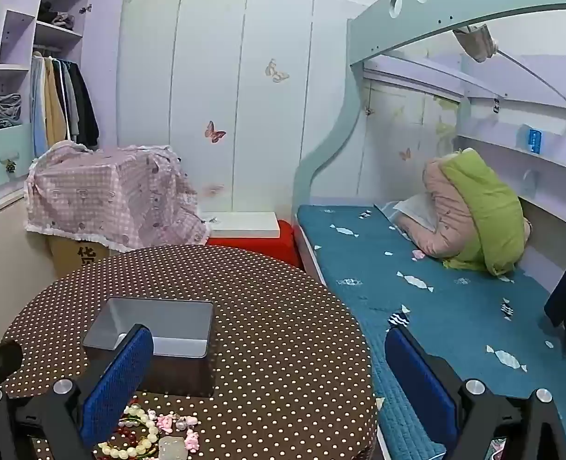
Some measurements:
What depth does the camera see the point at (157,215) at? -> About 133.0 cm.
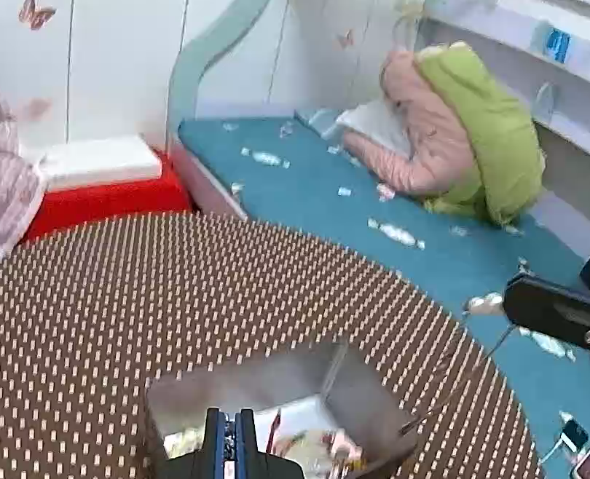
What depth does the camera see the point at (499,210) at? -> About 138.6 cm.
